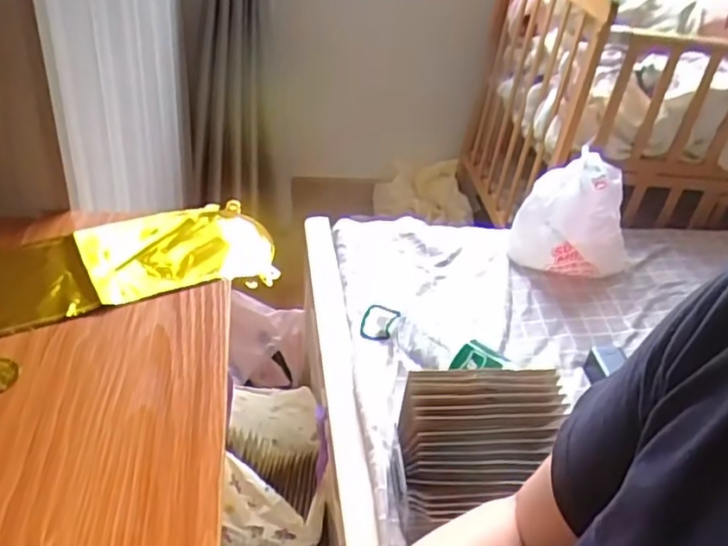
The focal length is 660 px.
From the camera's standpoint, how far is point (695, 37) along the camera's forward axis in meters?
1.373

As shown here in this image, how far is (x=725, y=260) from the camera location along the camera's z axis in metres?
1.404

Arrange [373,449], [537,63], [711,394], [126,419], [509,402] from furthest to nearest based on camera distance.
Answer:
[537,63], [373,449], [509,402], [126,419], [711,394]

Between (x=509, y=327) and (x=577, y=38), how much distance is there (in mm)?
615

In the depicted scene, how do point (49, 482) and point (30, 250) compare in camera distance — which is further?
point (30, 250)

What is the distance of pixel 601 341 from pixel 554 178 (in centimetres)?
29.8

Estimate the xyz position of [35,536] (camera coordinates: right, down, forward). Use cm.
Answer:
(-19.7, 15.8, 39.5)

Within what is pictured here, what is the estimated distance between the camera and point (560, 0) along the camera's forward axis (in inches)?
53.33

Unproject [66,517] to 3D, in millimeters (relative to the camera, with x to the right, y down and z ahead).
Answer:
(-183, 150, 406)

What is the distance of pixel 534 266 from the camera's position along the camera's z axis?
4.143ft

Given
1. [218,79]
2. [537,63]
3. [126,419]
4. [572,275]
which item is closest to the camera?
[126,419]

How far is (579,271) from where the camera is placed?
4.137 ft

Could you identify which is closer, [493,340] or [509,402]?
[509,402]

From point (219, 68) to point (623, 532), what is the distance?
182.9 centimetres

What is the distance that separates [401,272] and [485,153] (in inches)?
29.41

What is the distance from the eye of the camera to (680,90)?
1334 mm

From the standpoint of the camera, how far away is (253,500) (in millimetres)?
1029

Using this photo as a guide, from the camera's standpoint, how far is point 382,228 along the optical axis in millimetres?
1354

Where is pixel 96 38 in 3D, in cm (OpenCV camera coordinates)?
(-33.1, -29.0, 81.6)

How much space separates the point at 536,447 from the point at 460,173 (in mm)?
1280

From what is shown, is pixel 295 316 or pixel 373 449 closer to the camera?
pixel 373 449

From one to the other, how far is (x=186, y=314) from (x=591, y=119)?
1.066m

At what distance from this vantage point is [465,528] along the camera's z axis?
416mm
